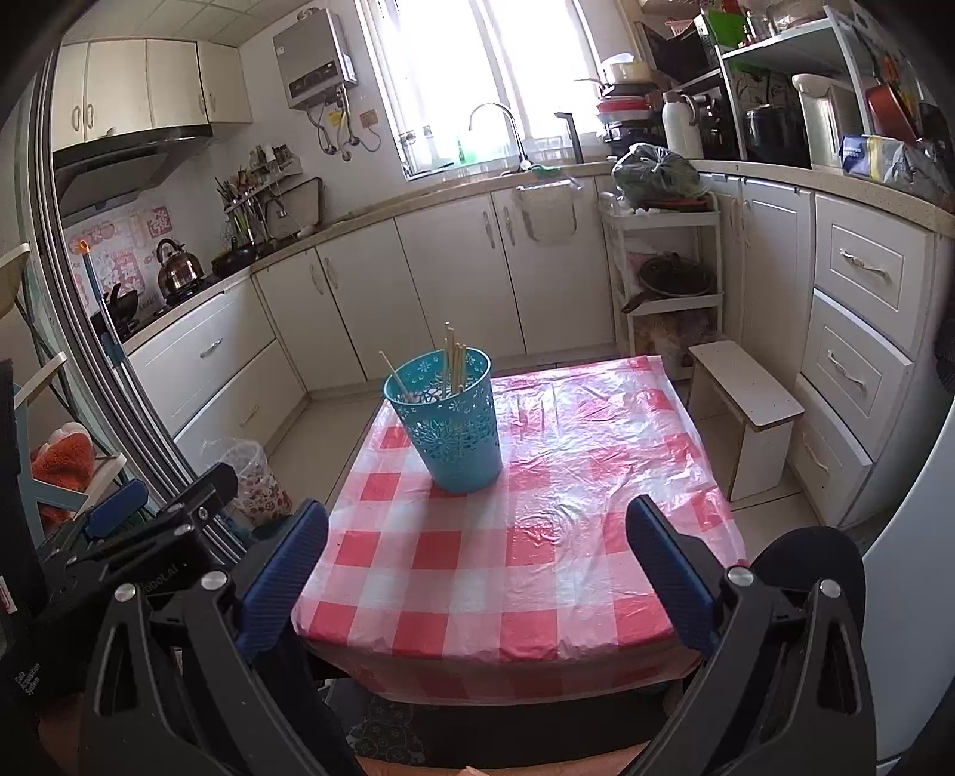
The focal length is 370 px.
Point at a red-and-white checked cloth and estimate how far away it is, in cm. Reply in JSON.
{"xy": [538, 537], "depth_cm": 39.5}
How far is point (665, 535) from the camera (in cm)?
9.1
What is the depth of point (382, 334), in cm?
152.1
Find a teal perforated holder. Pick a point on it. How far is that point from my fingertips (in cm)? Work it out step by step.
Where the fingertips would meet: pixel (480, 501), depth ≈ 12.9 cm
Teal perforated holder: pixel (449, 418), depth ≈ 40.3 cm
Ahead = object depth - fingertip depth = 40.3 - 12.9 = 27.4 cm
Right of the fingertips ≈ -3.2 cm
Down from the fingertips ≈ -1.6 cm
Distance = √(ahead² + right² + down²) = √(27.4² + (-3.2)² + (-1.6)²) = 27.6 cm
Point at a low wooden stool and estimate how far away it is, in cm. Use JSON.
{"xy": [746, 406], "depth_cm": 67.7}
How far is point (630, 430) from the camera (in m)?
0.497
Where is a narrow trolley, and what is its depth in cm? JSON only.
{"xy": [668, 304], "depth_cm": 102.8}
